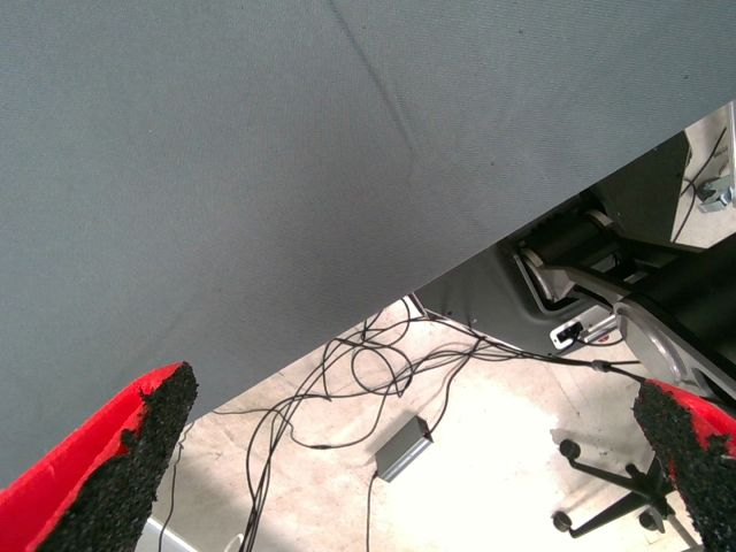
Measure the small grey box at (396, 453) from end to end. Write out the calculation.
True span ≈ 25.2 cm
Endpoints: (374, 476), (427, 423)
Apparent span = √((427 - 374)² + (476 - 423)²) = 75 px
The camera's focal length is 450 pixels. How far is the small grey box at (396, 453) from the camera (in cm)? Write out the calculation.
Distance = focal length · true span / apparent span = 450 · 25.2 / 75 = 151.2 cm
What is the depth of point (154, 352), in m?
0.250
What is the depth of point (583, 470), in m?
1.621
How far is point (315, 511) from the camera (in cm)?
158.5
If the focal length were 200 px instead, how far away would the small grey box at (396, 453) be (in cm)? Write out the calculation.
Distance = focal length · true span / apparent span = 200 · 25.2 / 75 = 67.2 cm
